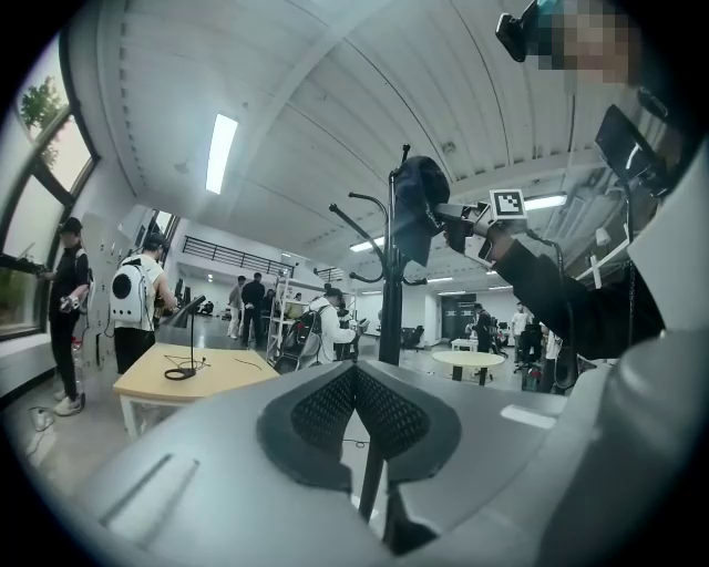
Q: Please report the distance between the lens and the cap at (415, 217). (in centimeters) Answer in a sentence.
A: Looking through the camera, the cap at (415, 217) is about 30.2cm away.
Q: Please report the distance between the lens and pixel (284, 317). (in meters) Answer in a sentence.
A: Relative to the camera, pixel (284, 317) sits at a depth of 3.150m.
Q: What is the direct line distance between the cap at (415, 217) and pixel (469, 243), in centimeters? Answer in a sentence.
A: Going straight from the cap at (415, 217) to pixel (469, 243) covers 12.1cm.
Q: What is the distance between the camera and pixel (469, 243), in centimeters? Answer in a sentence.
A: Seen from the camera, pixel (469, 243) lies at a depth of 29.4cm.
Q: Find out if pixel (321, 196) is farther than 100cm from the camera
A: yes
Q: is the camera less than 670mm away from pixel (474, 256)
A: yes
